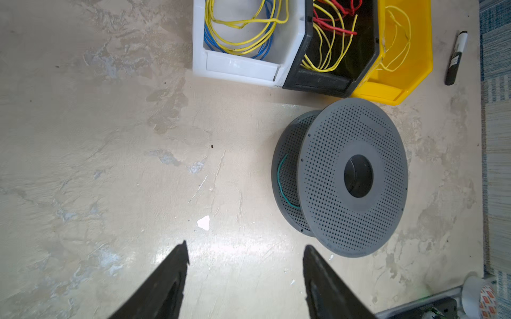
Find the left/right offset of the yellow bin at (384, 87) relative to the tips of the gripper. Answer in a sentence.
Answer: Relative to the jaws, the side-to-side position of the yellow bin at (384, 87) is 23.8 cm to the right.
Along the gripper's pointing direction, how far is the fingertip plane from the yellow bin at (384, 87)? Answer in a sentence.
Answer: Depth-wise, along the approach, the yellow bin at (384, 87) lies in front of the fingers by 25.1 cm.
Work out how much the end effector should move sideways and vertically to point at the white bin at (213, 64). Answer in a sentence.
Answer: Aligning the claw with the white bin at (213, 64) in the gripper's frame takes 3.4 cm to the left and 8.2 cm up.
gap between jaw tips and the grey perforated spool at (354, 224)? Answer in a sentence.
Answer: The straight-line distance between the gripper tips and the grey perforated spool at (354, 224) is 20.2 cm.
Going 25 cm along the direction the fingers point: short of the white bin at (213, 64) still?
Answer: no
